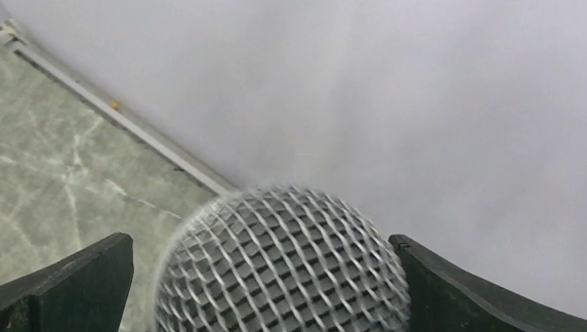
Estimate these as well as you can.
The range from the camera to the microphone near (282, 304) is 109 mm.
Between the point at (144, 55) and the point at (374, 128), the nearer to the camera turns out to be the point at (374, 128).
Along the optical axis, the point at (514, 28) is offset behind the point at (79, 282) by 92 mm.
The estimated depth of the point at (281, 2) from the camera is 270 mm.
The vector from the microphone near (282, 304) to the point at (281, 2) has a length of 208 mm.
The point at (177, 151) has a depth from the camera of 552 mm.
